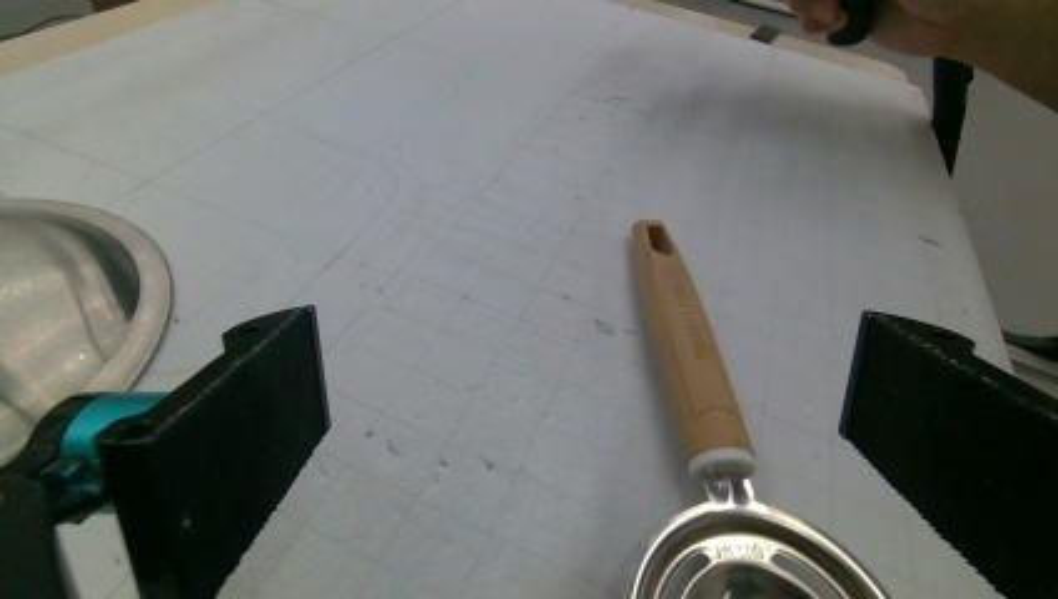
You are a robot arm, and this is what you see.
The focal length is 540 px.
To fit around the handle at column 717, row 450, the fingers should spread 20 millimeters.
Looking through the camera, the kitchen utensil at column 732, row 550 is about 148 millimeters away.
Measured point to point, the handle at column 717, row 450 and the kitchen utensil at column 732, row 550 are 27 millimeters apart.
